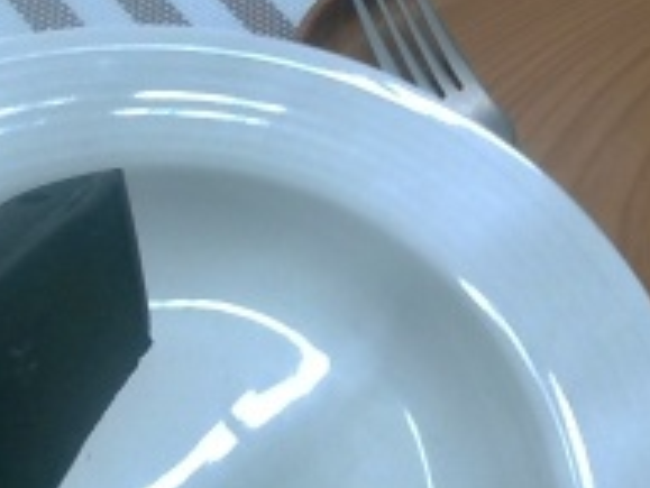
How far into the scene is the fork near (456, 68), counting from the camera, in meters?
approximately 0.200 m
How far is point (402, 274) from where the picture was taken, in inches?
approximately 6.2 in
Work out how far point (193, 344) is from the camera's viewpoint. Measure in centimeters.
approximately 16.8 cm
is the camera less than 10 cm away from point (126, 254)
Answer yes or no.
yes
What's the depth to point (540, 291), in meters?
approximately 0.146 m
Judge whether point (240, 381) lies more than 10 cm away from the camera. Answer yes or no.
yes
